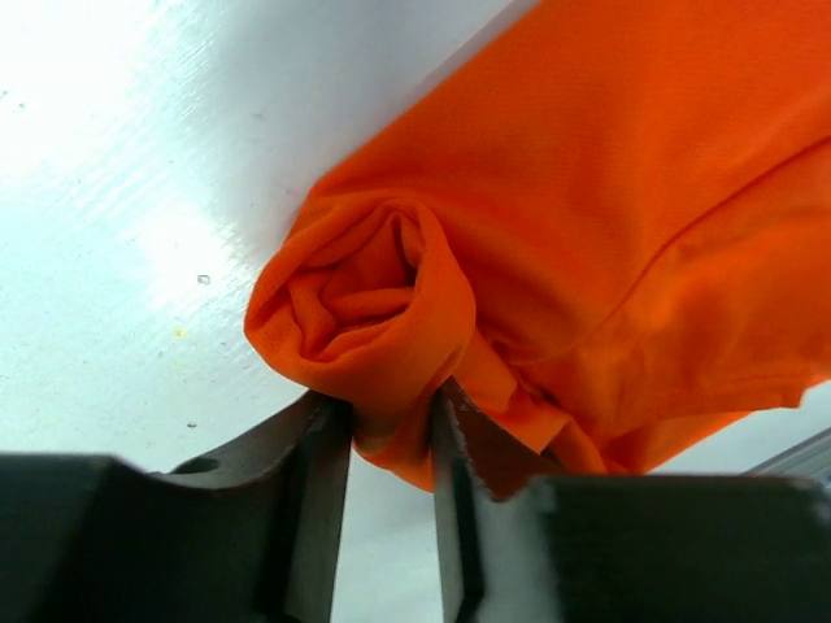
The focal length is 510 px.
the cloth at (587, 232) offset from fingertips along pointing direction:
36 mm
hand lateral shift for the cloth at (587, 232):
right: 58 mm
